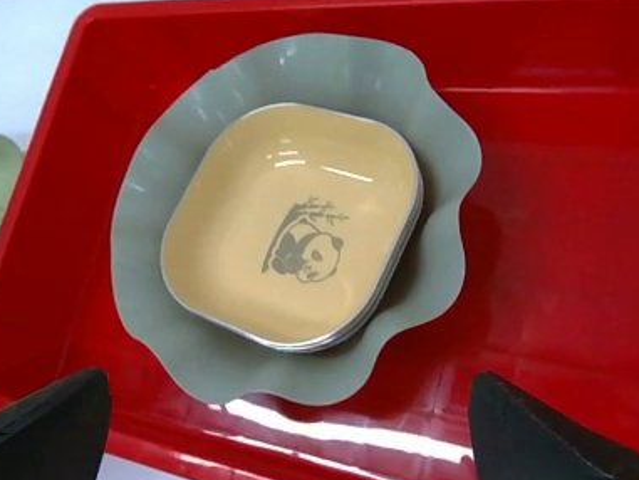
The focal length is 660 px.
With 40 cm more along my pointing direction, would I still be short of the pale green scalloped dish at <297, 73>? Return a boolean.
false
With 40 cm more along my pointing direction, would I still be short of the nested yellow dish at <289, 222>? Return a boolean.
false
